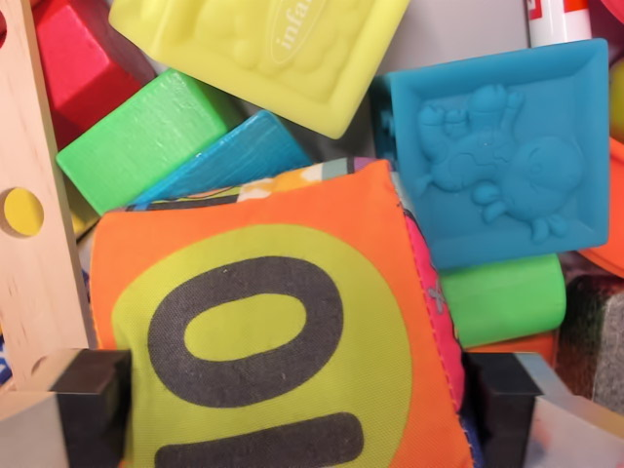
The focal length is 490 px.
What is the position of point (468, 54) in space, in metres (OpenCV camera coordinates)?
(0.052, -0.063, 0.174)

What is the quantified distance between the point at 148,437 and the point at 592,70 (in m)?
0.13

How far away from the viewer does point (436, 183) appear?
13.3 centimetres

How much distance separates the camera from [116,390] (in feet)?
0.30

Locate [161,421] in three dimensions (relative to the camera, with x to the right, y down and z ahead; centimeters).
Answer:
(-2.9, 3.4, 9.1)

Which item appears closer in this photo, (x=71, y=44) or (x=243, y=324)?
(x=243, y=324)

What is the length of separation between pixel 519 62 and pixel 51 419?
128mm

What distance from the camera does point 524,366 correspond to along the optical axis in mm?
101

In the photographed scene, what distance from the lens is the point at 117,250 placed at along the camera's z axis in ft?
0.35

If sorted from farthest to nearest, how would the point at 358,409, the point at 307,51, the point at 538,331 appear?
the point at 538,331
the point at 307,51
the point at 358,409

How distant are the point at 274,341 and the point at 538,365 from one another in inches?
2.15

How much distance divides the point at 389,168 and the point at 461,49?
3.24 inches

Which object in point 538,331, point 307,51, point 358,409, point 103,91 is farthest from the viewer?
point 538,331

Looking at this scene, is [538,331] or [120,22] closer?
[120,22]

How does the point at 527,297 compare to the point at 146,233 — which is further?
the point at 527,297

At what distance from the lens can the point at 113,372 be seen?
0.301ft

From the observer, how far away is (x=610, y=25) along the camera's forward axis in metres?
0.17

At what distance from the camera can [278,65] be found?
12.1 cm

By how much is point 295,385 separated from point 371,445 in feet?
0.06

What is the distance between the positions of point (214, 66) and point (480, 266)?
9.9 centimetres

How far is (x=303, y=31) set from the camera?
12.0 cm

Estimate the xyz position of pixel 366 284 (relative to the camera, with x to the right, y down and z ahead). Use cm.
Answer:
(1.0, 1.0, 10.2)

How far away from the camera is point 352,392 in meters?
0.09
